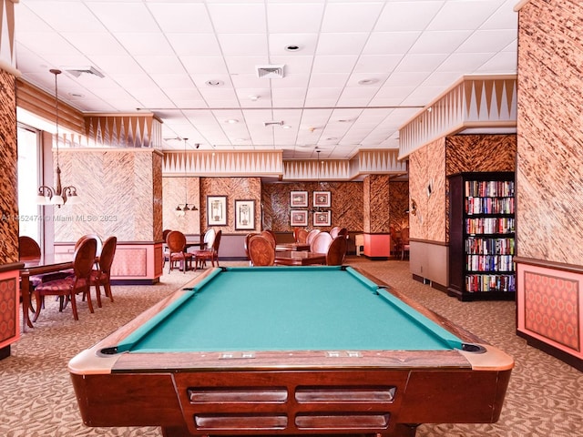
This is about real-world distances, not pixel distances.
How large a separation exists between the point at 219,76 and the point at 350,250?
9.78 m

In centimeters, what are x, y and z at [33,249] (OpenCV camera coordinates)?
(-397, 48, 571)

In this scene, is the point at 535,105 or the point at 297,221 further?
the point at 297,221

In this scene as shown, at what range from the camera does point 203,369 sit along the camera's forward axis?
3.84 ft

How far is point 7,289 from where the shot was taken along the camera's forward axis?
3430 mm

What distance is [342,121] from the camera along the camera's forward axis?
8078mm

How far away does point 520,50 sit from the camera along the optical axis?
3807mm

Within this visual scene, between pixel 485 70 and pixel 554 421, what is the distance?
474 cm

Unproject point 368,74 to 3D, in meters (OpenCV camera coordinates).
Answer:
(1.12, -2.10, 5.41)

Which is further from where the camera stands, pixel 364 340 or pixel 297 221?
pixel 297 221

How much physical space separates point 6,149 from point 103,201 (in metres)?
4.20

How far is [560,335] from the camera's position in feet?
10.8

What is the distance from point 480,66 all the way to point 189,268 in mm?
8144

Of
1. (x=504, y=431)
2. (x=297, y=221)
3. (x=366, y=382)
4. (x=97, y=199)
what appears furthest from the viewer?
(x=297, y=221)

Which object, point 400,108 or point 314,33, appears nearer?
point 314,33

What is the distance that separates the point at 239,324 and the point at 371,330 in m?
0.58

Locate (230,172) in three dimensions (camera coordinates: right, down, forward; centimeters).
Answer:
(-190, -144, 1165)

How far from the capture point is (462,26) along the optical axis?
411 centimetres

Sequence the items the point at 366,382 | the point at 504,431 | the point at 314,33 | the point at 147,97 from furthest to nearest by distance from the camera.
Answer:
the point at 147,97 > the point at 314,33 > the point at 504,431 > the point at 366,382

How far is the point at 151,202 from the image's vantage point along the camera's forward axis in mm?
7391

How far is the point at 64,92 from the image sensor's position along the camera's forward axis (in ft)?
20.1

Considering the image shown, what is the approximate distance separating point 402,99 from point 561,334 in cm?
459

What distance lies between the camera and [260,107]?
702cm
